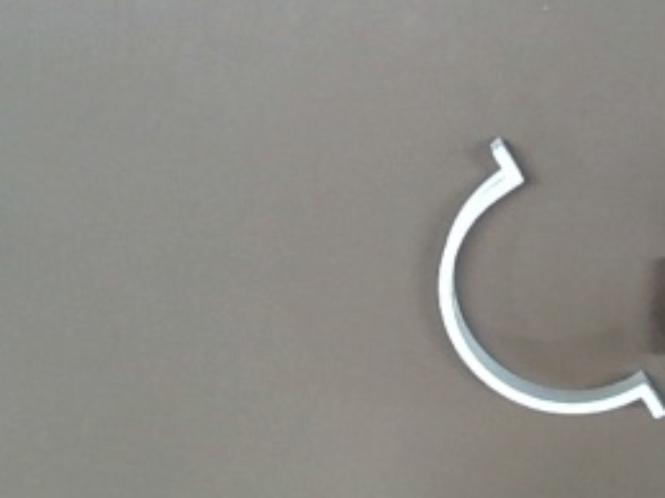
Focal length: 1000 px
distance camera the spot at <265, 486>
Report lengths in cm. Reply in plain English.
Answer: I'd estimate 69.0 centimetres.
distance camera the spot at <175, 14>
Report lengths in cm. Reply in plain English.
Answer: I'd estimate 62.1 centimetres.
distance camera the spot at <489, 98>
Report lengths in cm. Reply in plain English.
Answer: I'd estimate 59.6 centimetres.
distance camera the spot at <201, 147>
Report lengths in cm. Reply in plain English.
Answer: I'd estimate 63.9 centimetres.
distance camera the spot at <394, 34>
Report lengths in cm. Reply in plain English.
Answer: I'd estimate 59.8 centimetres.
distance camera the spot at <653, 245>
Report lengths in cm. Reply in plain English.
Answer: I'd estimate 59.7 centimetres.
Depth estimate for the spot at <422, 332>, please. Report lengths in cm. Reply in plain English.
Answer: Approximately 64.1 centimetres.
